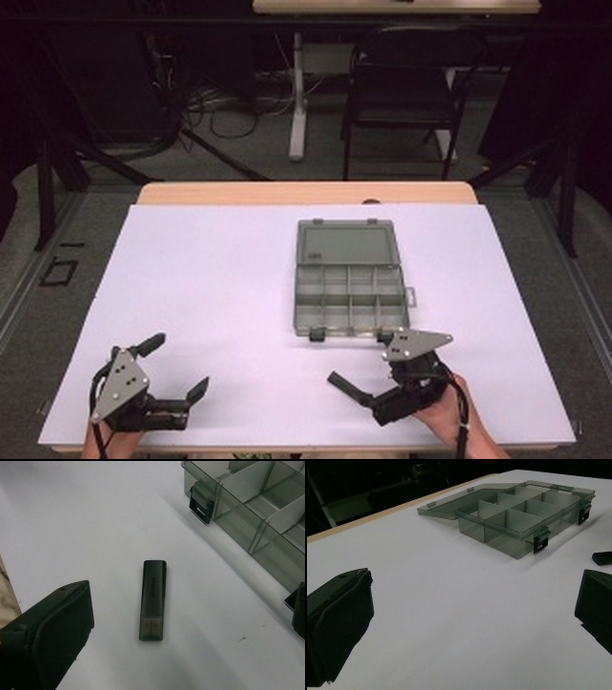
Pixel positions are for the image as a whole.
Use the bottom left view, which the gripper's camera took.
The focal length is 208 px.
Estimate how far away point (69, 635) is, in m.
0.07
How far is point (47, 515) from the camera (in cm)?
20.5
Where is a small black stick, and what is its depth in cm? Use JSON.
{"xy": [153, 599], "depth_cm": 15.0}
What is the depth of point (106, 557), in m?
0.18
